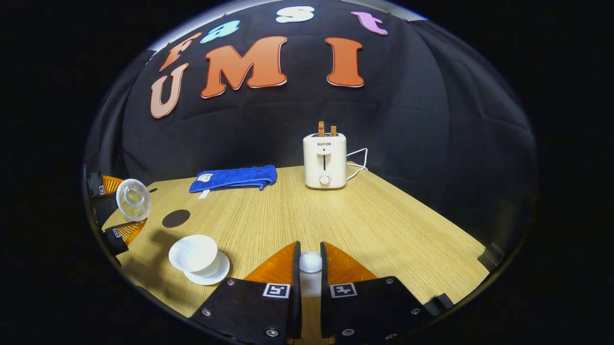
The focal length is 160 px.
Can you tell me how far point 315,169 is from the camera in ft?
1.405

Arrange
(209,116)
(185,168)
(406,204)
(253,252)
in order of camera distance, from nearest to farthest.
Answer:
(253,252) < (406,204) < (209,116) < (185,168)

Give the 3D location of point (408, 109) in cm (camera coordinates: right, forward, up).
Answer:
(45.6, 51.7, 34.6)

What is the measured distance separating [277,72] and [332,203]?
569 mm

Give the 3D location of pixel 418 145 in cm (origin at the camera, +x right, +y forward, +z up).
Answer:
(49.4, 54.5, 15.9)

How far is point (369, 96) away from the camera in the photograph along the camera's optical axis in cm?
54.5

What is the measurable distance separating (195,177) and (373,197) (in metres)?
0.760

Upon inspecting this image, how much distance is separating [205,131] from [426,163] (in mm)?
985

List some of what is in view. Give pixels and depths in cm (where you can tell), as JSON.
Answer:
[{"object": "small white teacup lid", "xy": [310, 262], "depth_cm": 10.9}, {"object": "dark round coaster", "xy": [176, 217]}, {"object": "cream toaster", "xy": [324, 160], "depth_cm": 41.2}, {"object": "folded blue towel", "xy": [234, 178], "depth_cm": 49.1}, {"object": "wooden table", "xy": [394, 225], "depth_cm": 24.8}]

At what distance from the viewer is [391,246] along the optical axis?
19.6 cm

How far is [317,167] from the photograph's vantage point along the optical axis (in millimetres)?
425

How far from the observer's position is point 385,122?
615 millimetres

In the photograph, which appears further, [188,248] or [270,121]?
[270,121]

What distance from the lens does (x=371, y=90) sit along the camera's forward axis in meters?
0.529

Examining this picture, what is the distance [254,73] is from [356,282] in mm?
688

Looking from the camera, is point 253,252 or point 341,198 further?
point 341,198

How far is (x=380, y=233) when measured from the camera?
23.3cm

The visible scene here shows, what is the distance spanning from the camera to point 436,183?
0.523 m
